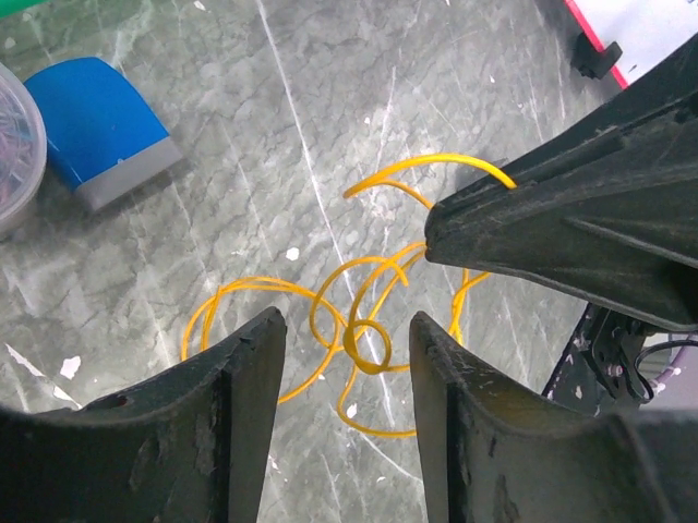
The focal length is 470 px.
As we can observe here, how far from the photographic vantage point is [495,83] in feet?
1.187

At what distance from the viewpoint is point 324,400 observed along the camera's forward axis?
0.257 metres

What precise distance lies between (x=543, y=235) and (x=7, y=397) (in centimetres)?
19.8

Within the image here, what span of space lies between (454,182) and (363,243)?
92 millimetres

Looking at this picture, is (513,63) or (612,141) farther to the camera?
(513,63)

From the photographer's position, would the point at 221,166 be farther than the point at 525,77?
No

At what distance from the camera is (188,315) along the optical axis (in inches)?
8.65

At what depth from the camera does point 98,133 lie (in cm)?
18.4

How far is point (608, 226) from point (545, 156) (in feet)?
0.077

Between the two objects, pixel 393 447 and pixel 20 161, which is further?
pixel 393 447

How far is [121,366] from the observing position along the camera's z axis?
20.3 cm

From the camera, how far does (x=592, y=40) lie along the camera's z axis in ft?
1.291

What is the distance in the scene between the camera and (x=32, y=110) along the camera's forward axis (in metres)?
0.147

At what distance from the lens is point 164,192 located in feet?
0.715

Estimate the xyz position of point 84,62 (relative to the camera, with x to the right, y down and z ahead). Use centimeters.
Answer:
(-10.3, -7.7, 18.6)

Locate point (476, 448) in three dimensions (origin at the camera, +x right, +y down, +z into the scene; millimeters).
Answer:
(17, 25, 62)

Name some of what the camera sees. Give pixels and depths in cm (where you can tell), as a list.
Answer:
- yellow-orange cable (373,341)
- marbled grey worktop (265,143): 24.8 cm

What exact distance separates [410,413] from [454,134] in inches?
7.56
